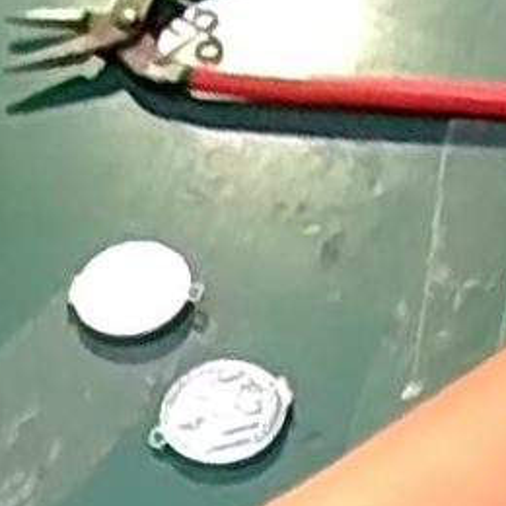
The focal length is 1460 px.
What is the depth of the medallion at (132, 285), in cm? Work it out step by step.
Edge pixels: (67, 291), (198, 292)
Actual size ~ 3.4 cm
Size in pixels = sqrt((198 - 67)**2 + (292 - 291)**2) = 131 px
Distance = focal length * actual size / size in pixels = 1460 * 3.4 / 131 = 37.9 cm
